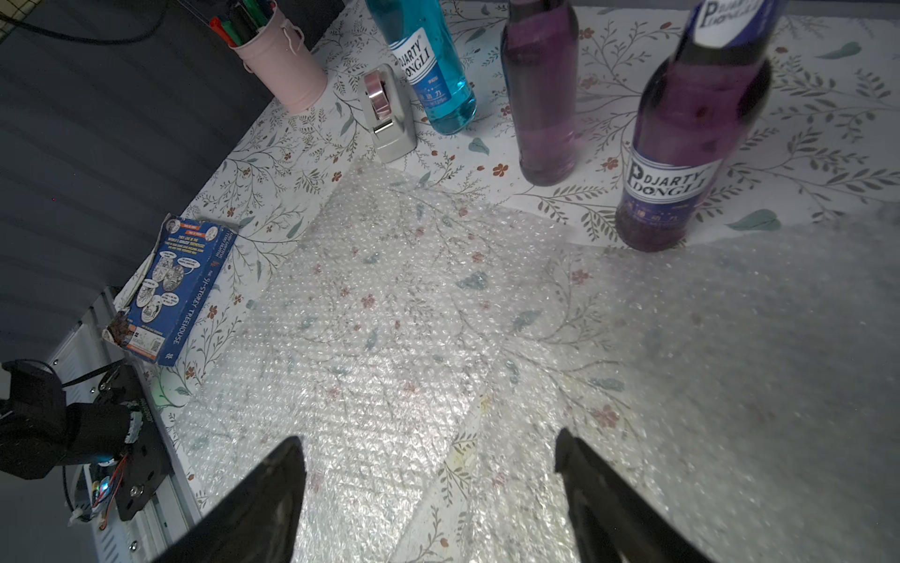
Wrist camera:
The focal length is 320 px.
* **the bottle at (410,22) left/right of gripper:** Left.
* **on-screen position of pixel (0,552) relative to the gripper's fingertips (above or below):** Below.
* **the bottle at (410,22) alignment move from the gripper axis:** Left: 2 cm / up: 14 cm.
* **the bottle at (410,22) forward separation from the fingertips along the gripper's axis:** 24 cm.
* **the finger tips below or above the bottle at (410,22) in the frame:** Below.
